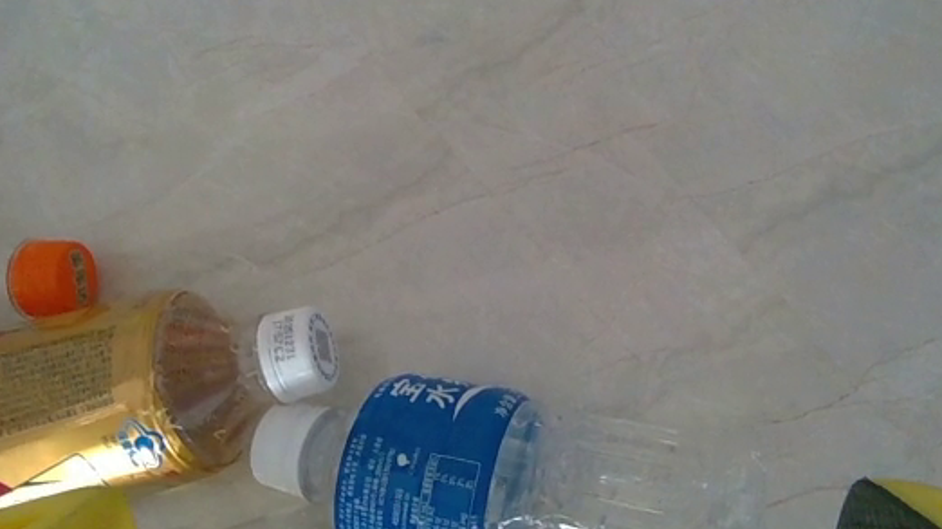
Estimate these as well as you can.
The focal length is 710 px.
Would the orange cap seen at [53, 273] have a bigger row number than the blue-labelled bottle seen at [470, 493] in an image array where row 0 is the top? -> no
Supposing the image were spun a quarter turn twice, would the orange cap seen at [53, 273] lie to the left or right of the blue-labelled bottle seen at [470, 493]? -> right
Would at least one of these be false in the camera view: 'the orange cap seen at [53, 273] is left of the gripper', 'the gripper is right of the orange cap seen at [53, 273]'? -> no
